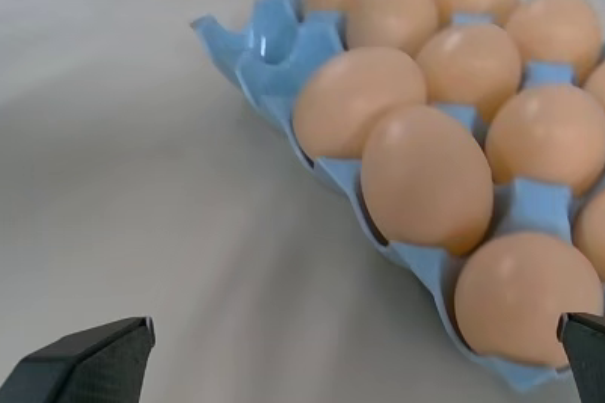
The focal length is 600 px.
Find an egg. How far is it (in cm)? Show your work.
Position in the image: (524, 279)
Endpoints: (456, 283), (601, 311)
Apparent span = √((601 − 456)² + (311 − 283)²) = 148 px
Actual span ≈ 3.9 cm
Distance from the camera = focal length × actual span / apparent span = 600 × 3.9 / 148 = 15.8 cm
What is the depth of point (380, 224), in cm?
19.2
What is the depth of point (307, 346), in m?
0.20
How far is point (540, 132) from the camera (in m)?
0.20
